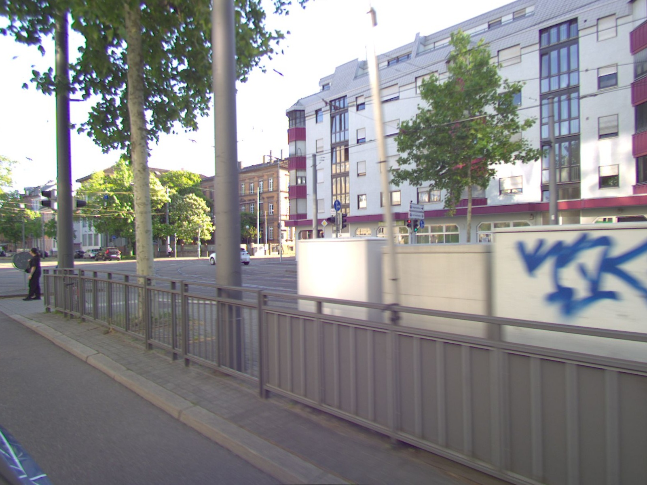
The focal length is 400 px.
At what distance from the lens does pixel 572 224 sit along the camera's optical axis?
24.0 metres

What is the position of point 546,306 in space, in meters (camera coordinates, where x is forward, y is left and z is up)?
(2.21, -1.22, -0.34)

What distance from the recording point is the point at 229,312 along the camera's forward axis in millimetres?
9892

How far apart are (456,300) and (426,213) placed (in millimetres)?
28690

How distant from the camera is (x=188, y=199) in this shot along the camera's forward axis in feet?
239

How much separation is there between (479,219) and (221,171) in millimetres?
25707

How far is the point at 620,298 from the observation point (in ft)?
6.48

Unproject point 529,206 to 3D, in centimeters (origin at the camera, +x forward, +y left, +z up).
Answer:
(2547, -1304, 219)

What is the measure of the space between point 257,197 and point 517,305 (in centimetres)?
6605

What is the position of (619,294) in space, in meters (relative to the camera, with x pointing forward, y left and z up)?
(1.98, -1.45, -0.25)

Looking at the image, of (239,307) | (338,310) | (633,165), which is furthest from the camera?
(633,165)

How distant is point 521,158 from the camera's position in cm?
1663

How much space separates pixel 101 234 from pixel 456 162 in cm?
6281

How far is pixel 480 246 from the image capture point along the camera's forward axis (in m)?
27.7

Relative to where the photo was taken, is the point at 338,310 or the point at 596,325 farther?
the point at 338,310

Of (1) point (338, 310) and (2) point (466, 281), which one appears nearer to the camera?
(2) point (466, 281)

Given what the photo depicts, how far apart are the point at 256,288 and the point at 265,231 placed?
50.5 m

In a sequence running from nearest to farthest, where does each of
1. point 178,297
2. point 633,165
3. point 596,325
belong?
point 596,325 < point 178,297 < point 633,165

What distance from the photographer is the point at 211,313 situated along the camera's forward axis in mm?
9908

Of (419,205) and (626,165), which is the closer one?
(626,165)

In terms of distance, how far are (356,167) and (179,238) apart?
3467 centimetres

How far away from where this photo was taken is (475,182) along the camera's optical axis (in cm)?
1783

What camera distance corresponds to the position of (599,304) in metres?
2.02
